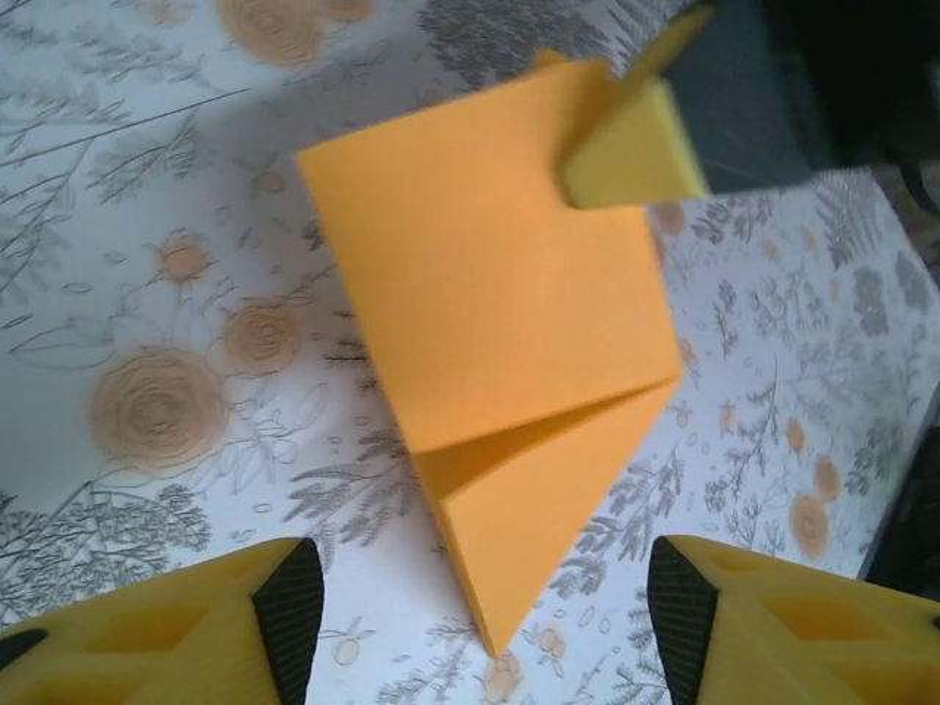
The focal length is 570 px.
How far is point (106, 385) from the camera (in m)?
0.182
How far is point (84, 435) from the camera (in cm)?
17.6
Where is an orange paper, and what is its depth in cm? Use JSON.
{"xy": [514, 312], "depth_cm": 18.0}
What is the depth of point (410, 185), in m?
0.170
